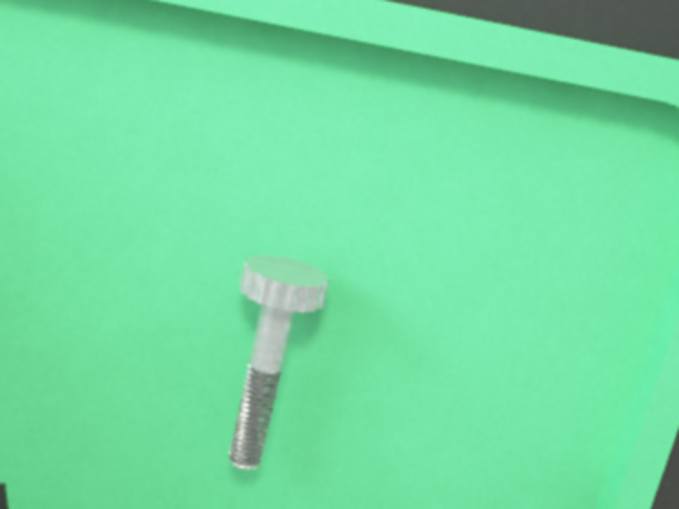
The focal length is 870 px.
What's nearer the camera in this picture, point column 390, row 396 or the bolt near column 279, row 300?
The bolt near column 279, row 300.
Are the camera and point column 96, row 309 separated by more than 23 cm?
No.
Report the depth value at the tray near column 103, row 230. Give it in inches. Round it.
6 in.
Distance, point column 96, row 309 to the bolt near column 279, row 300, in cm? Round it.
4 cm.
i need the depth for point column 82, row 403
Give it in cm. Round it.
16 cm.
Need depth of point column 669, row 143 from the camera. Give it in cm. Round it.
15 cm.
